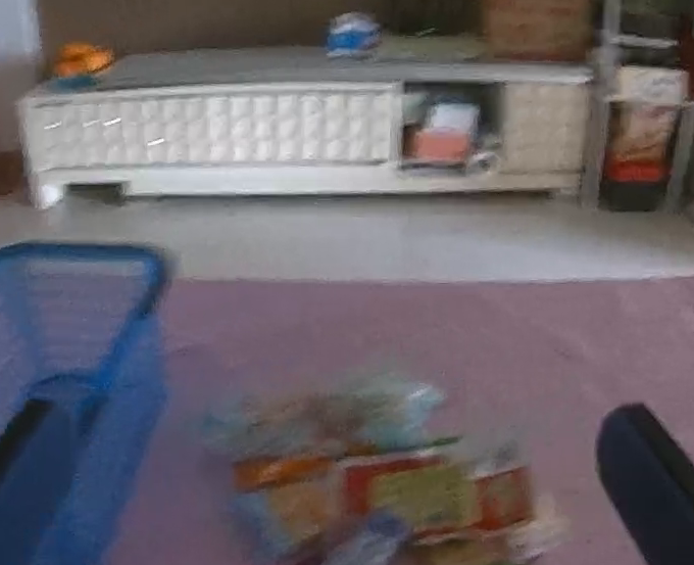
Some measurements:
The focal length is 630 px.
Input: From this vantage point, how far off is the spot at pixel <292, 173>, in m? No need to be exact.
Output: Roughly 1.79 m.
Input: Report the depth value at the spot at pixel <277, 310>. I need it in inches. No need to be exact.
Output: Roughly 25 in.
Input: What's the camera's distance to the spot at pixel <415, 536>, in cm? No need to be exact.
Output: Roughly 38 cm.
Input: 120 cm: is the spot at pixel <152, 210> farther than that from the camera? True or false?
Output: True.
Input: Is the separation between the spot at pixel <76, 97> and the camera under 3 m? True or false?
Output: True.
